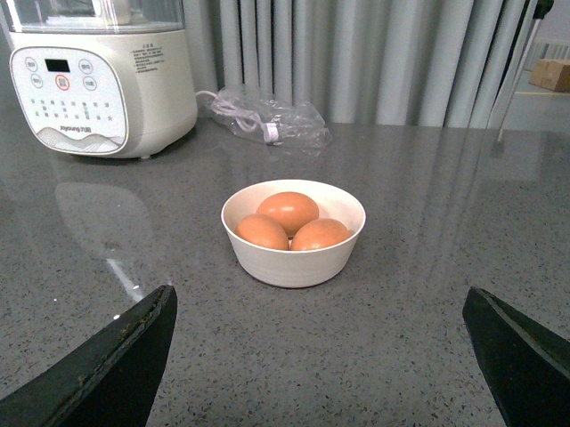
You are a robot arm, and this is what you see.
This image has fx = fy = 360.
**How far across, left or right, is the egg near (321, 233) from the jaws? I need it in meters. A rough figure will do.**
right by 0.02

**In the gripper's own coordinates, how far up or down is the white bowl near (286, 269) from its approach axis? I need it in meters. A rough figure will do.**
down by 0.09

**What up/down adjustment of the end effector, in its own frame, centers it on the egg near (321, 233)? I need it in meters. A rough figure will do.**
down by 0.08

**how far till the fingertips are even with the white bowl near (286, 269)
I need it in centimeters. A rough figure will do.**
13

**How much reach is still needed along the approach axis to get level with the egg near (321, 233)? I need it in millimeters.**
153

